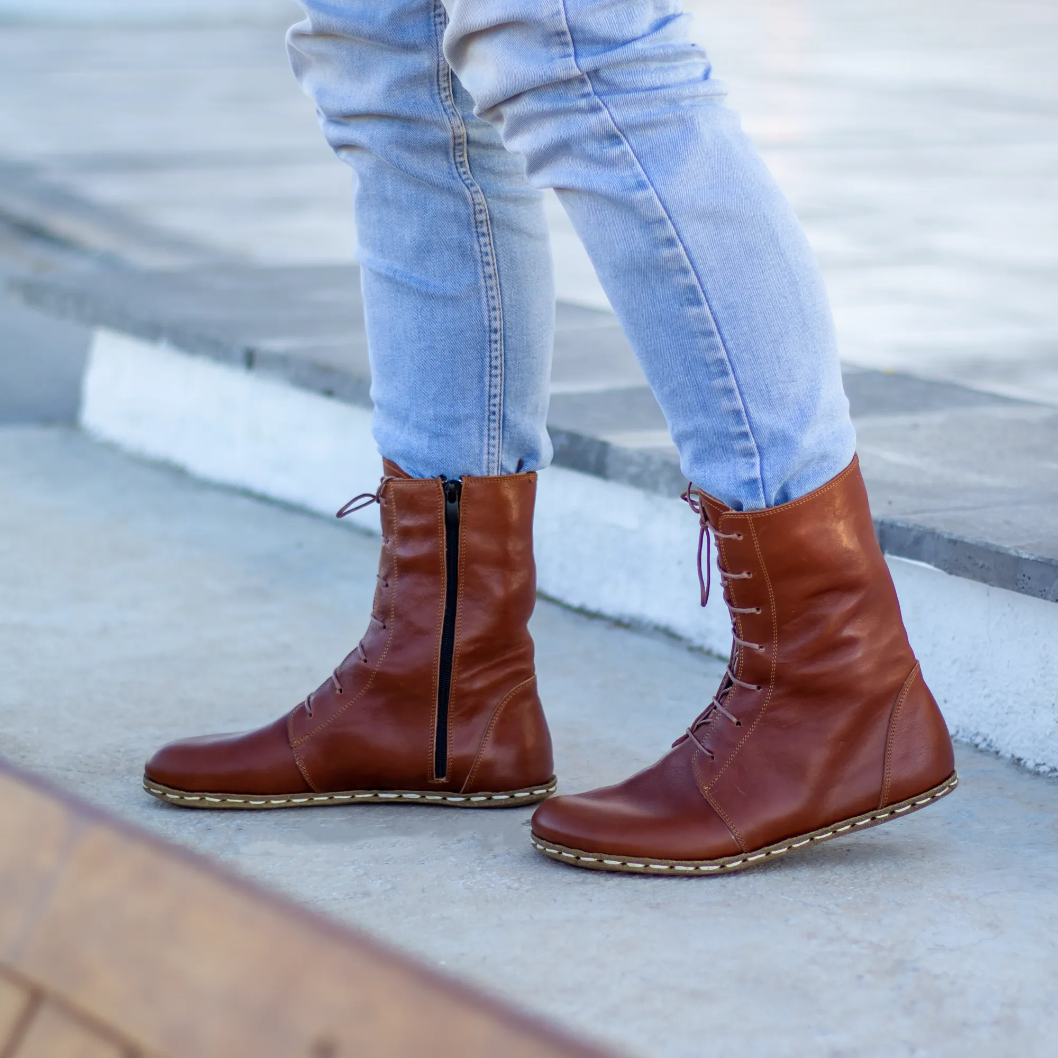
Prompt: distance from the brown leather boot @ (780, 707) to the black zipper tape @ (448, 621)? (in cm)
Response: 25.1

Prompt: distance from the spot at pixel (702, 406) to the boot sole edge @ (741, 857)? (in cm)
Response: 29.3

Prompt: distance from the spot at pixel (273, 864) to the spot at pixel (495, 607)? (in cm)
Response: 23.7

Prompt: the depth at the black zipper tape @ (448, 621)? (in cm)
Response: 171.1

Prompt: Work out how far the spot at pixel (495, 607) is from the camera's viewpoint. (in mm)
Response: 1716

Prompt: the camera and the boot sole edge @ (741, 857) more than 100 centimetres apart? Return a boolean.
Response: True

